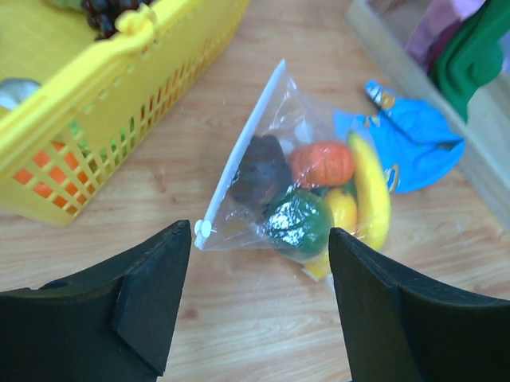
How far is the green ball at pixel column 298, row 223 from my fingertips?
Roughly 16.3 centimeters
